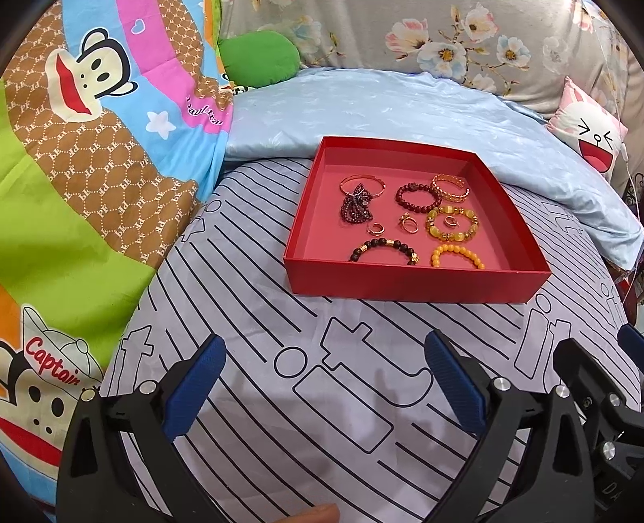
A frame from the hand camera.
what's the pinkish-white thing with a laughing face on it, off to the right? it's a small cushion with a cartoon laughing face.
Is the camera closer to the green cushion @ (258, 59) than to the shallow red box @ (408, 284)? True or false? False
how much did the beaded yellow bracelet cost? i can't tell what it cost from a photo.
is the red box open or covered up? it's open, with no lid over it.
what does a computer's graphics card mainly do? it handles the work of drawing images and video for the screen.
